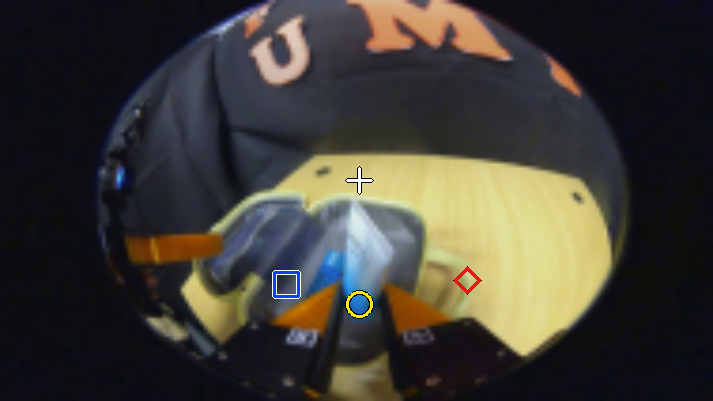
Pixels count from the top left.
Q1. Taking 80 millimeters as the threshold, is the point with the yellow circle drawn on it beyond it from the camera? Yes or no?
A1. yes

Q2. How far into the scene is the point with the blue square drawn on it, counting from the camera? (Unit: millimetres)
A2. 243 millimeters

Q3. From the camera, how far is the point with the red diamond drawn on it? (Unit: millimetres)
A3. 199 millimeters

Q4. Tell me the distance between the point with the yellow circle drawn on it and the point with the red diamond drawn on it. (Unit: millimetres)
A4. 178 millimeters

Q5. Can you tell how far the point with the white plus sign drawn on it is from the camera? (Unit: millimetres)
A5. 486 millimeters

